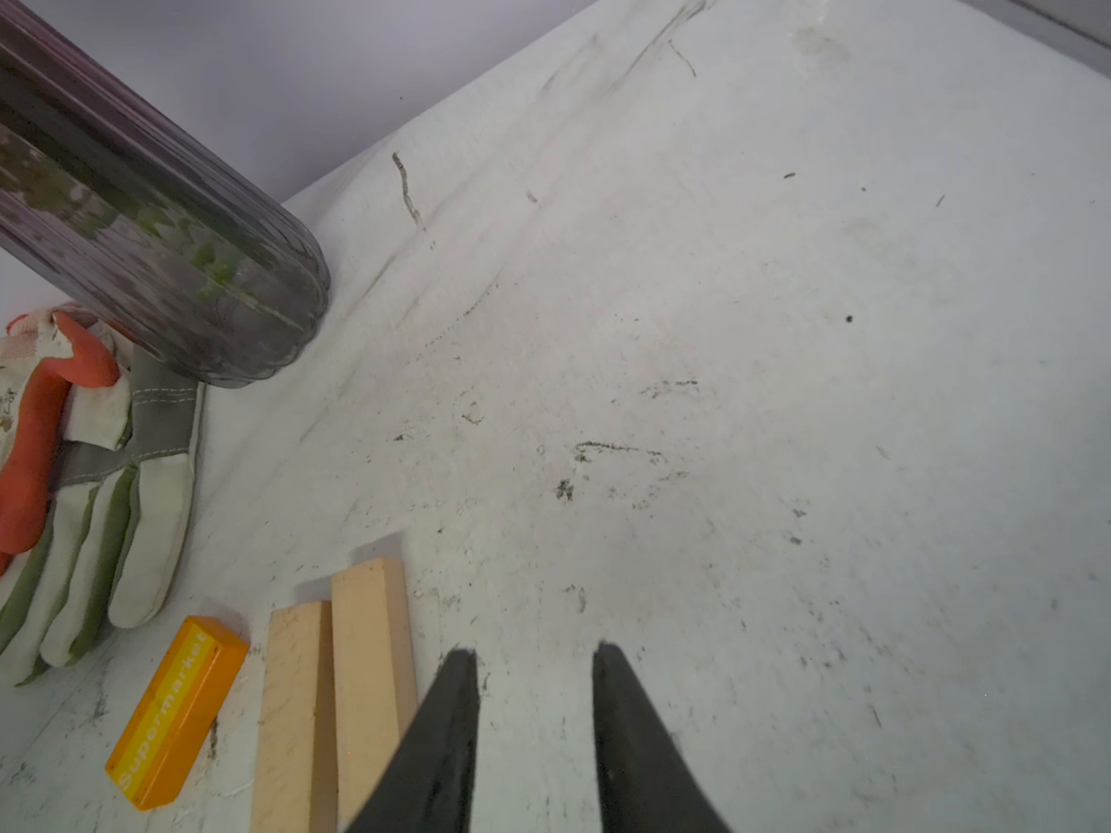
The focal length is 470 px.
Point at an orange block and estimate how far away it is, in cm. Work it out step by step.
Location: (178, 709)
Endpoints: (143, 696), (208, 730)
Span in the image = sqrt((208 - 143)^2 + (730 - 696)^2) = 73 px
True span: about 3.0 cm
Distance from the camera = focal length * true span / span in the image = 470 * 3.0 / 73 = 19.3 cm
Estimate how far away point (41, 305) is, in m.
0.355
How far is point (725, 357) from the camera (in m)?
0.187
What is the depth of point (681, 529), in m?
0.167
